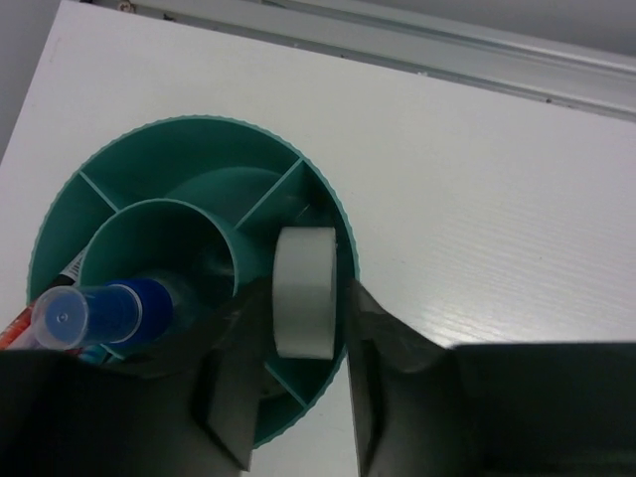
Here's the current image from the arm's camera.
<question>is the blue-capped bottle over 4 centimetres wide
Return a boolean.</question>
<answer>false</answer>
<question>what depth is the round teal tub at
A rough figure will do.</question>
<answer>19 centimetres</answer>
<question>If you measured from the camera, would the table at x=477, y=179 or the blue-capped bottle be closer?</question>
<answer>the blue-capped bottle</answer>
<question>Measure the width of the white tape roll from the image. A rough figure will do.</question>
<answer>2 centimetres</answer>
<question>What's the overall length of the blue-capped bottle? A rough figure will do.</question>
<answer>4 centimetres</answer>
